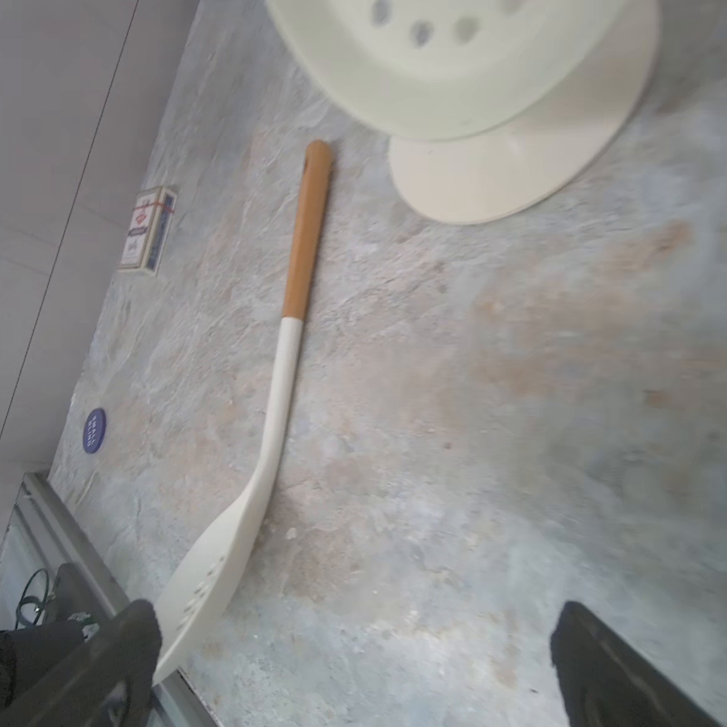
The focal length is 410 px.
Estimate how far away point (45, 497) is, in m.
0.528
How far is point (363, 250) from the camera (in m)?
0.274
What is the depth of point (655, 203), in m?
0.176
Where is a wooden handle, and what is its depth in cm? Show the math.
Location: (316, 172)
Opposite edges: (293, 317), (321, 141)
Size in the image = sqrt((321 - 293)^2 + (317 - 141)^2) = 178 px
True size: about 12.1 cm
Depth = focal length * true size / size in the image = 410 * 12.1 / 178 = 27.9 cm
